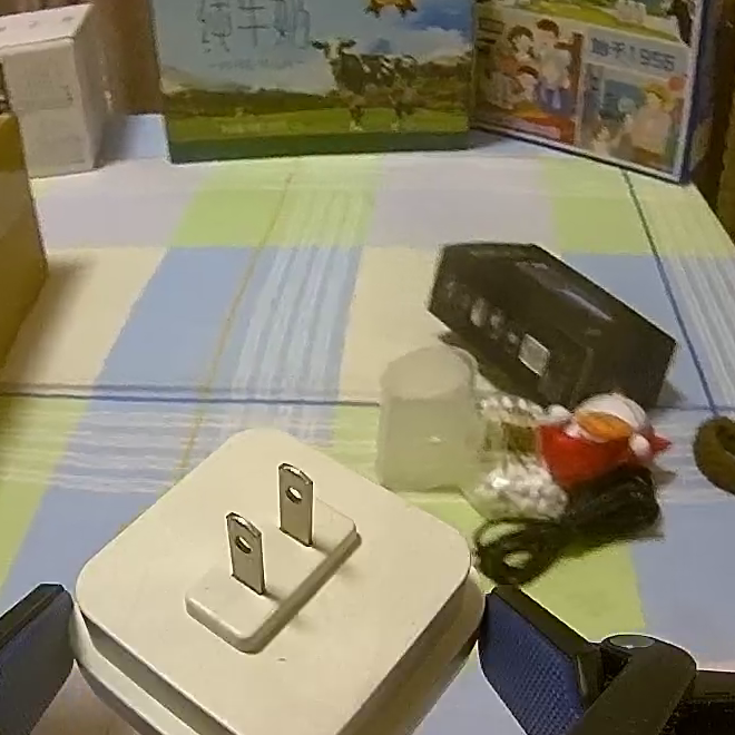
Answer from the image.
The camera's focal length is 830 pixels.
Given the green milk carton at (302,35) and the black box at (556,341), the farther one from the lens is the green milk carton.
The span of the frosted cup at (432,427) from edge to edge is 5.3 centimeters.
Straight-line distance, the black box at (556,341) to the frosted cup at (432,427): 7.7 centimeters.
